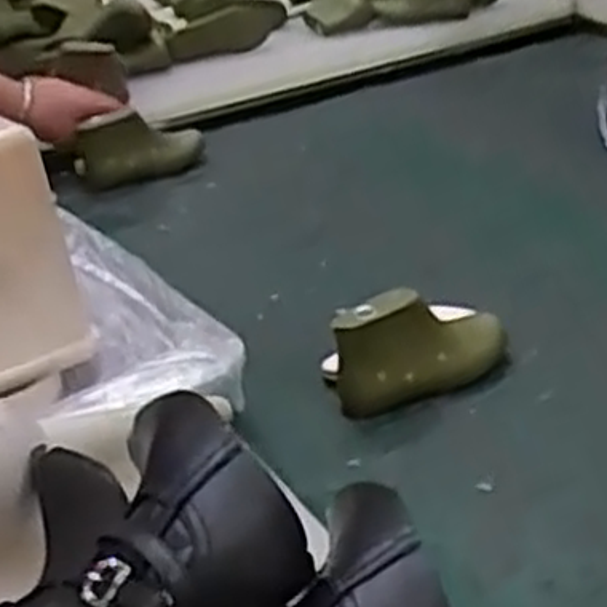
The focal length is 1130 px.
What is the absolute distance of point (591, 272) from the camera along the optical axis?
944 millimetres

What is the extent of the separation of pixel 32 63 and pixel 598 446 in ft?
3.046

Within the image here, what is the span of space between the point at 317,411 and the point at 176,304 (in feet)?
0.425

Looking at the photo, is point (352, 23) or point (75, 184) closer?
point (75, 184)

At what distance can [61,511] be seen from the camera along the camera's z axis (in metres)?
0.581

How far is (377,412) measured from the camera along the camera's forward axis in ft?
2.621

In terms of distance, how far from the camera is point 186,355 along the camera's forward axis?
0.753m

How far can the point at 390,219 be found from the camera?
1.029 meters

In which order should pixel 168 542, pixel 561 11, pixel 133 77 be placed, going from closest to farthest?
pixel 168 542 < pixel 133 77 < pixel 561 11

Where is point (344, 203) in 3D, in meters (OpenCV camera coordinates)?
(0.038, -0.091, 1.044)

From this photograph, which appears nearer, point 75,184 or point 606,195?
point 606,195

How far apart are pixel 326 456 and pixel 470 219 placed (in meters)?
0.369

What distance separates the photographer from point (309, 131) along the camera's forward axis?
1361 mm

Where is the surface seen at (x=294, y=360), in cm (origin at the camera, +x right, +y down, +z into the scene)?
(-0.6, 4.3, 86.7)

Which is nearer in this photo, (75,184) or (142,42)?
(75,184)

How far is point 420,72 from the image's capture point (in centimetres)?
147.2

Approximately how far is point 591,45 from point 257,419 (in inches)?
37.94

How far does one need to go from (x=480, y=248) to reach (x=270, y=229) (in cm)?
19.2

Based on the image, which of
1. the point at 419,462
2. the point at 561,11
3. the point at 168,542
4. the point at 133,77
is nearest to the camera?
the point at 168,542

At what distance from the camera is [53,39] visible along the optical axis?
1.410 metres

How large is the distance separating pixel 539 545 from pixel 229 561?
0.251 meters

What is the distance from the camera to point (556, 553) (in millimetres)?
646

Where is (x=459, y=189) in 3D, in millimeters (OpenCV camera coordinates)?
(144, -105, 1040)
